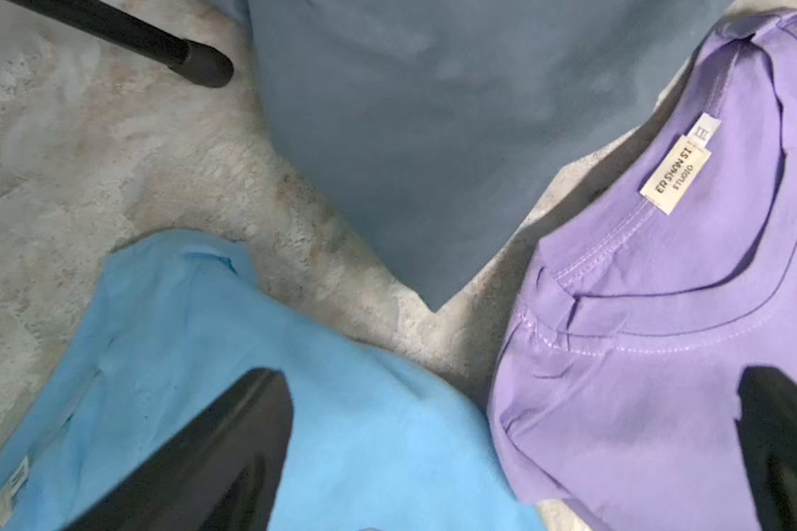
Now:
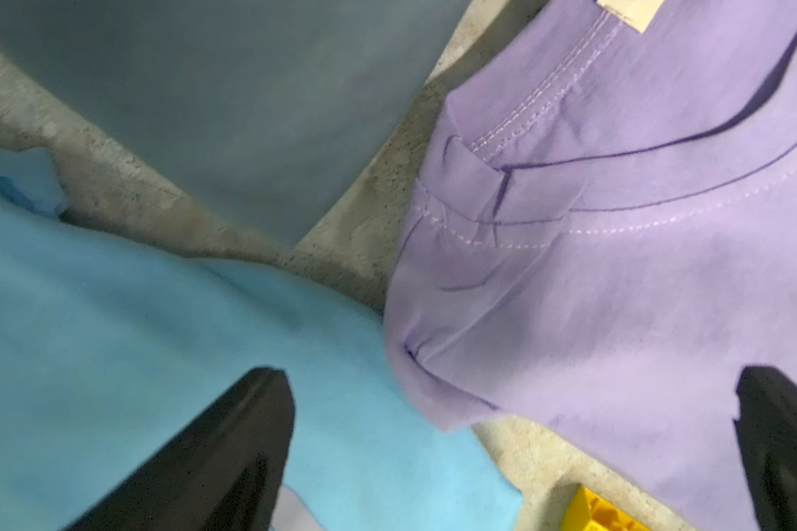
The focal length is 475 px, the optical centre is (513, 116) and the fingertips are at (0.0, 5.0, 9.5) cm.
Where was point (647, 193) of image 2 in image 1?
[670, 326]
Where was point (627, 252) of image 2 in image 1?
[657, 368]
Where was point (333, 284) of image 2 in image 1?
[439, 374]
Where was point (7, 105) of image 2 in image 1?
[225, 208]
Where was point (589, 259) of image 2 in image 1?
[631, 370]
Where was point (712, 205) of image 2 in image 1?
[713, 340]
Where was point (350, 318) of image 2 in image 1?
[455, 399]
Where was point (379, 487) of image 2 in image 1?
out of view
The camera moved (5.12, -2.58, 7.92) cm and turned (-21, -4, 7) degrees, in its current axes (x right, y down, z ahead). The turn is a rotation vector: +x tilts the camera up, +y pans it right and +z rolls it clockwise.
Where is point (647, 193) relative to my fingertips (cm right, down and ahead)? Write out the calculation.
In image 1: (670, 326)
Lens distortion: small, but non-square pixels can throw off triangulation
Depth by eye: about 14.7 cm
Right of the camera: about 4.1 cm
Down from the camera: about 2.2 cm
From the fingertips = (right, down, depth) - fingertips = (4.1, 2.2, 14.7) - (0.0, 5.0, 9.5) = (4.1, -2.8, 5.2) cm
Would the fingertips close on that exact spot? no
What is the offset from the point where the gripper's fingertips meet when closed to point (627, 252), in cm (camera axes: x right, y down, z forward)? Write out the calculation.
In image 1: (657, 368)
Lens distortion: small, but non-square pixels can throw off triangulation
Depth by eye: about 14.6 cm
Right of the camera: about 3.5 cm
Down from the camera: about 3.9 cm
From the fingertips = (right, down, depth) - fingertips = (3.5, 3.9, 14.6) - (0.0, 5.0, 9.5) = (3.5, -1.1, 5.1) cm
Would the fingertips close on that exact spot? no
